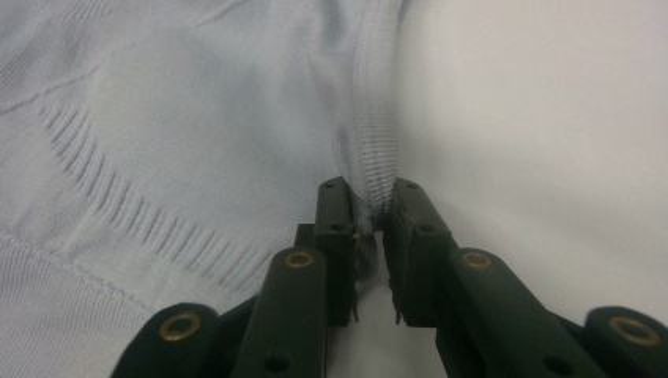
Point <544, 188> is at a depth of 12.4 cm.
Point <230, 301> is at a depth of 12.4 cm.
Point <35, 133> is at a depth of 17.4 cm.
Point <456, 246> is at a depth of 7.6 cm.
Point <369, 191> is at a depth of 10.1 cm.
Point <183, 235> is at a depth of 14.2 cm.
